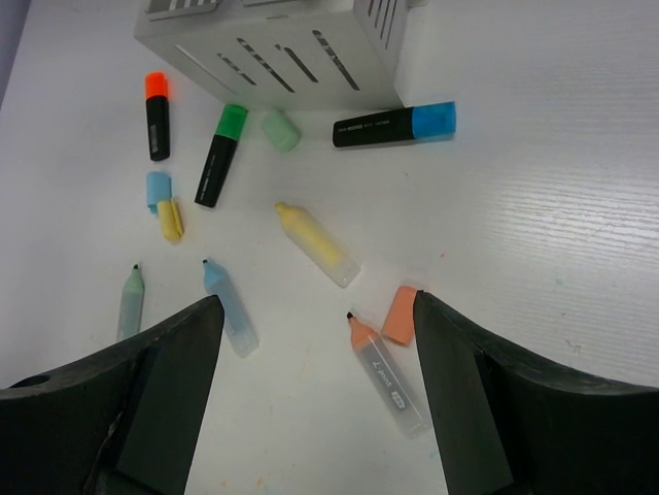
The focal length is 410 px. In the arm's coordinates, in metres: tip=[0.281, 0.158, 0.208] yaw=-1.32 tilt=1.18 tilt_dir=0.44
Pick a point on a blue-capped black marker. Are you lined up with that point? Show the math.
Blue-capped black marker: pixel (430, 121)
Where the gripper would land if lowered straight down: (426, 331)
Offset right in the picture ≈ 0.021 m
Offset up in the picture ≈ 0.161 m
Picture right, in the arm's axes = (cos(yaw), sin(yaw)) = (cos(-1.32), sin(-1.32)) = (0.248, -0.969)
Picture up, in the arm's axes = (-sin(yaw), cos(yaw)) = (0.969, 0.248)
Move = offset right * picture right + offset up * picture up = 0.021 * (0.248, -0.969) + 0.161 * (0.969, 0.248) = (0.161, 0.020) m
Target = tip + move = (0.281, 0.158) + (0.161, 0.020) = (0.442, 0.178) m
Length of the move = sqrt(0.161^2 + 0.020^2) = 0.162 m
Lined up (within 0.02 m)? 0.162 >= 0.02, so no
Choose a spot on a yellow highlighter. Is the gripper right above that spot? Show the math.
Yellow highlighter: pixel (305, 231)
Where the gripper would land if lowered straight down: (426, 331)
Offset right in the picture ≈ -0.095 m
Offset up in the picture ≈ 0.087 m
Picture right, in the arm's axes = (cos(yaw), sin(yaw)) = (cos(-1.32), sin(-1.32)) = (0.248, -0.969)
Picture up, in the arm's axes = (-sin(yaw), cos(yaw)) = (0.969, 0.248)
Move = offset right * picture right + offset up * picture up = -0.095 * (0.248, -0.969) + 0.087 * (0.969, 0.248) = (0.061, 0.114) m
Target = tip + move = (0.281, 0.158) + (0.061, 0.114) = (0.342, 0.272) m
Length of the move = sqrt(0.061^2 + 0.114^2) = 0.129 m
Lined up (within 0.02 m)? 0.129 >= 0.02, so no
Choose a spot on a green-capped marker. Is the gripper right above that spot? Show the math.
Green-capped marker: pixel (232, 121)
Where the gripper would land if lowered straight down: (426, 331)
Offset right in the picture ≈ -0.173 m
Offset up in the picture ≈ 0.212 m
Picture right, in the arm's axes = (cos(yaw), sin(yaw)) = (cos(-1.32), sin(-1.32)) = (0.248, -0.969)
Picture up, in the arm's axes = (-sin(yaw), cos(yaw)) = (0.969, 0.248)
Move = offset right * picture right + offset up * picture up = -0.173 * (0.248, -0.969) + 0.212 * (0.969, 0.248) = (0.163, 0.220) m
Target = tip + move = (0.281, 0.158) + (0.163, 0.220) = (0.444, 0.378) m
Length of the move = sqrt(0.163^2 + 0.220^2) = 0.274 m
Lined up (within 0.02 m)? 0.274 >= 0.02, so no
